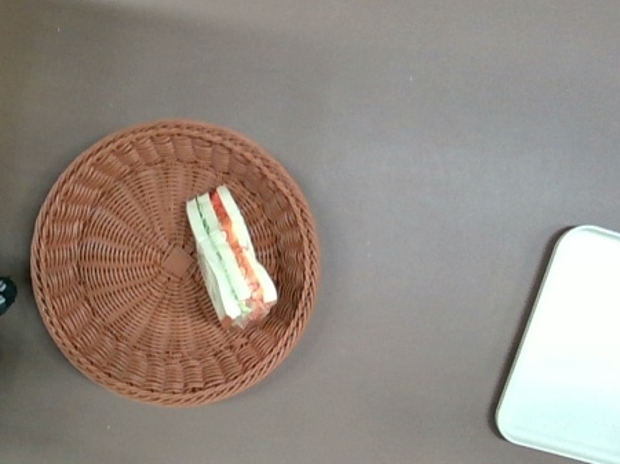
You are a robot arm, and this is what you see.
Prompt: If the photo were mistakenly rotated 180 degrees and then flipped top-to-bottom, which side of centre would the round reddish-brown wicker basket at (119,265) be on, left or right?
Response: Right

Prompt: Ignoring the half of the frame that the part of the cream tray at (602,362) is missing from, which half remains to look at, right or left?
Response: Right

